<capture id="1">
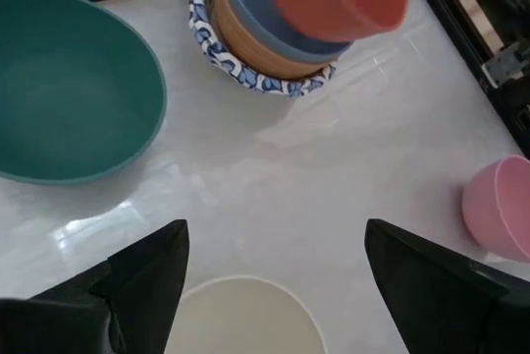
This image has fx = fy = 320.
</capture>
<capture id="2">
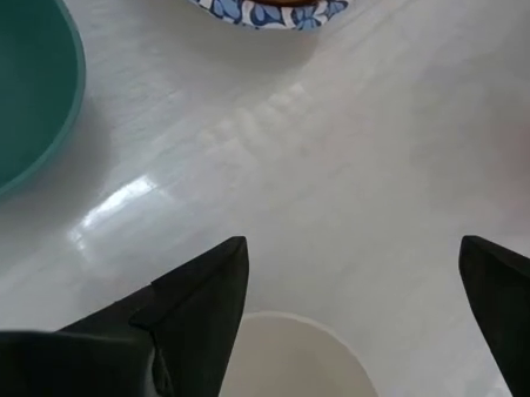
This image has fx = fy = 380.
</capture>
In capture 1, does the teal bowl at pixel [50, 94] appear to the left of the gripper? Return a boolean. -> true
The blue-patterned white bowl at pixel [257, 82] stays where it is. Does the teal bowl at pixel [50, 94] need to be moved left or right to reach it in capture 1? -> right
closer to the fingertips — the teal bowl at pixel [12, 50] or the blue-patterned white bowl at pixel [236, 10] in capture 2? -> the blue-patterned white bowl
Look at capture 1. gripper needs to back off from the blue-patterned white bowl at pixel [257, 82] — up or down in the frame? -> down
